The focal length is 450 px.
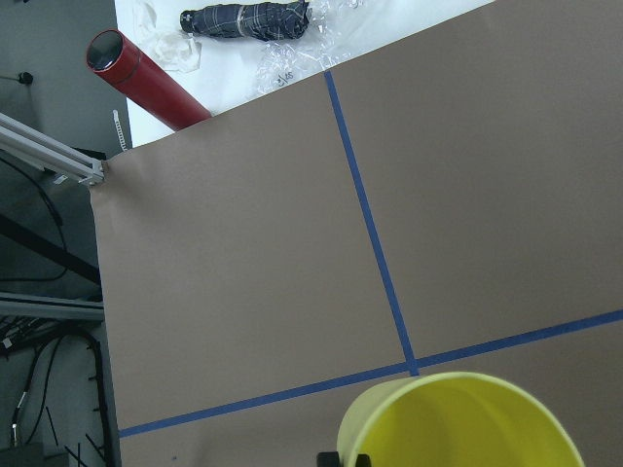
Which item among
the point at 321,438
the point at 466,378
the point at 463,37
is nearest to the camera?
the point at 466,378

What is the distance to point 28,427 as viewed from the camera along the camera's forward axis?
1.510 m

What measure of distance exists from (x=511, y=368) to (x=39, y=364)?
1600 mm

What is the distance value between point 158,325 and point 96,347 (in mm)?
1030

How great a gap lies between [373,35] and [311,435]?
586 mm

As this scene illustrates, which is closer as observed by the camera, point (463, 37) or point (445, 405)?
point (445, 405)

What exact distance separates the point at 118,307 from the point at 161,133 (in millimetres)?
320

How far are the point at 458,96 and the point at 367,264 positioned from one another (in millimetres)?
232

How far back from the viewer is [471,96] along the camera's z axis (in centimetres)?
54.7

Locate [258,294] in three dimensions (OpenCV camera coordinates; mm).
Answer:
(-68, 74, 578)

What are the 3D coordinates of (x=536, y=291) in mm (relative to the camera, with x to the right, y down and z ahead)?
(238, 59, 480)

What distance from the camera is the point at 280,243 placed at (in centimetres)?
58.4

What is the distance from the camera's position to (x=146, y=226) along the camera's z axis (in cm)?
65.3

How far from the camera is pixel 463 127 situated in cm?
54.2

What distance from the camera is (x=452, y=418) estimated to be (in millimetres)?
221

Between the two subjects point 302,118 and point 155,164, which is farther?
point 155,164

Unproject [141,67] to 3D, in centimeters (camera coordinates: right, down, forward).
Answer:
(-22.9, -22.7, 61.0)

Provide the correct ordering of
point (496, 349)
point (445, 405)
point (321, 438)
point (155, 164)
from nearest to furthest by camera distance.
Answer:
point (445, 405), point (496, 349), point (321, 438), point (155, 164)

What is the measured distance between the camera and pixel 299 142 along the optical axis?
60.6 cm

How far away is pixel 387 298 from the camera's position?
527mm

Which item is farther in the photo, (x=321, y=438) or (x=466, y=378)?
(x=321, y=438)

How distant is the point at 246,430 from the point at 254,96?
51.5 cm

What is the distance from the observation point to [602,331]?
0.453m
